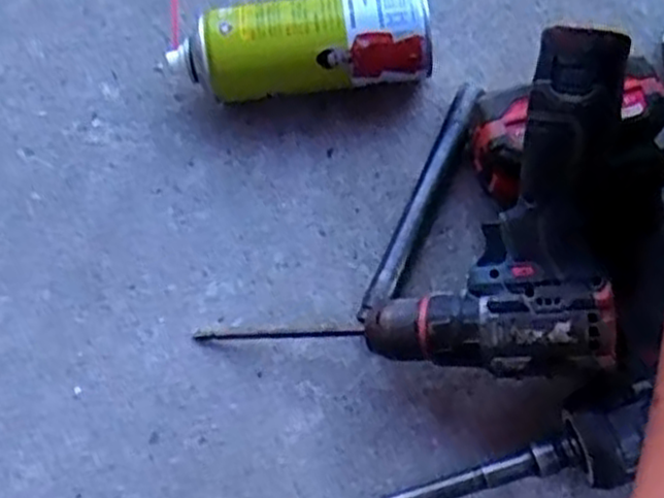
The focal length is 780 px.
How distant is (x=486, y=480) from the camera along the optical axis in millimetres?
463

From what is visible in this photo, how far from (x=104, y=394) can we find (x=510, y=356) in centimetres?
27.0

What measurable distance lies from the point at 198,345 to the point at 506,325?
0.693 feet

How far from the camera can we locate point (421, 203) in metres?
0.522

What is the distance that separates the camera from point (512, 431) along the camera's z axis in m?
0.491

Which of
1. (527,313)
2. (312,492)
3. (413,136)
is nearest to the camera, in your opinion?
(527,313)

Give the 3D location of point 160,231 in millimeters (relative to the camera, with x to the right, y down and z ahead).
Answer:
(-119, -12, 549)

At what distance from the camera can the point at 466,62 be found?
1.820 ft

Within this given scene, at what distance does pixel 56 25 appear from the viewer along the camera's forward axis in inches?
22.77

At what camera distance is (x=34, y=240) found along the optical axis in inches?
21.59

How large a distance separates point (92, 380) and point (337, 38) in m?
0.279

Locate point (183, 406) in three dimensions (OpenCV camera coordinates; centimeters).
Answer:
(-9.9, 10.5, 51.9)

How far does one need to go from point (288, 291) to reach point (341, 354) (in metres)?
0.057

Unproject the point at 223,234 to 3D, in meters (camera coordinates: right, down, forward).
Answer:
(-0.075, -0.010, 0.545)

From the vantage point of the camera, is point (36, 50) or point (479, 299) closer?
point (479, 299)

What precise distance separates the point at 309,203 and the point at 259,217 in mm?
36

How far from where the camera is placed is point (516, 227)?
1.448 feet

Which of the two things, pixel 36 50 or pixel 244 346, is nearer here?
pixel 244 346

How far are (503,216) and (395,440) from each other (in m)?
0.164

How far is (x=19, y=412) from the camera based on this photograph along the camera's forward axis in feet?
1.721

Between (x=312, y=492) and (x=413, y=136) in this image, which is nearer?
(x=312, y=492)

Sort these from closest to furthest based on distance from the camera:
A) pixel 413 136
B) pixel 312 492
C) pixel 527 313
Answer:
pixel 527 313 → pixel 312 492 → pixel 413 136

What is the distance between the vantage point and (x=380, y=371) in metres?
0.513
